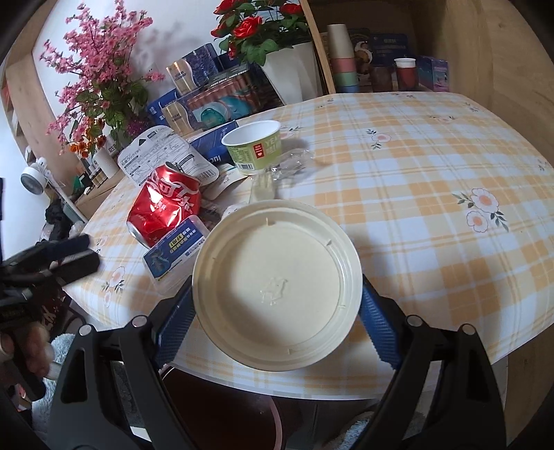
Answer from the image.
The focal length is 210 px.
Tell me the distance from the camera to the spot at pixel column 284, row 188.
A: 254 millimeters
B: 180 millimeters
A: 254 millimeters
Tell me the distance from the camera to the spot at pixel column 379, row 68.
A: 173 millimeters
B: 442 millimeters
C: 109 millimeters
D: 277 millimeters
B: 442 millimeters
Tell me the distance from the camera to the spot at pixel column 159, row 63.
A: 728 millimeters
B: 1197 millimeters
A: 728 millimeters
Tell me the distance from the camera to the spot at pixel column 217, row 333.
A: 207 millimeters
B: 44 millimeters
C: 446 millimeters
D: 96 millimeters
D: 96 millimeters
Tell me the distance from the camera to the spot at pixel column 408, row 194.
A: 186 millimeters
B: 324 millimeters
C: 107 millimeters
A: 186 millimeters
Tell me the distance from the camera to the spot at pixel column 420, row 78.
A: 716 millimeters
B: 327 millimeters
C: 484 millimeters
C: 484 millimeters
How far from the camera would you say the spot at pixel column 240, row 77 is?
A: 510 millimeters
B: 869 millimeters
A: 510 millimeters
